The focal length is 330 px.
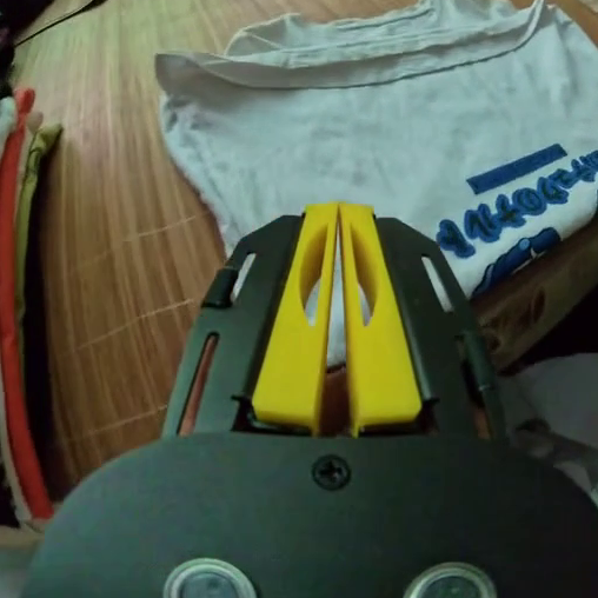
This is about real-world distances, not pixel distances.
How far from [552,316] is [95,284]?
50.2cm

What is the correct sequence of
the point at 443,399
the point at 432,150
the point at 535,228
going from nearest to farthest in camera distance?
the point at 443,399
the point at 535,228
the point at 432,150

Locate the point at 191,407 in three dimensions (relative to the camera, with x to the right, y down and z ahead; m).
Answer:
(-0.024, 0.025, 0.072)

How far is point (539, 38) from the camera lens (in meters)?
0.37

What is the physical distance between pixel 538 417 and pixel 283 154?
104.5 cm

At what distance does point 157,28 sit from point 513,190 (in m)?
0.64

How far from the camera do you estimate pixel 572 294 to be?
0.31 metres

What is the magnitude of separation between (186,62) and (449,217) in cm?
36.6

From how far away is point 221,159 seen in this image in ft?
1.09

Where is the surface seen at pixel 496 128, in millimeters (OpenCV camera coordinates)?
(245, -200, 324)

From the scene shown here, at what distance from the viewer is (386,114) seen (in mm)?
344

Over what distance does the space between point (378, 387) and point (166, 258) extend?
296 millimetres

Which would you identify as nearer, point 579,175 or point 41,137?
point 579,175

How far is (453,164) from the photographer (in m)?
0.32

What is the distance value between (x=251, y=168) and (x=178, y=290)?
145 mm

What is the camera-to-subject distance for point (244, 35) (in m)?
0.36

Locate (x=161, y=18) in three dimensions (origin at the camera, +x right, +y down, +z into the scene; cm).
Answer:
(-28.4, -50.5, 44.8)

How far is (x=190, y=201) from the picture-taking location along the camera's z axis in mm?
337

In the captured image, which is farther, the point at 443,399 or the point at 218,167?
the point at 218,167

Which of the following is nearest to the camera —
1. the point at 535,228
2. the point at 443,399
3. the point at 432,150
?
the point at 443,399

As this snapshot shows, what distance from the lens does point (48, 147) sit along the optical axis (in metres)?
0.37

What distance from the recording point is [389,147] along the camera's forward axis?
331mm

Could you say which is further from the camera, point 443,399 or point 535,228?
point 535,228
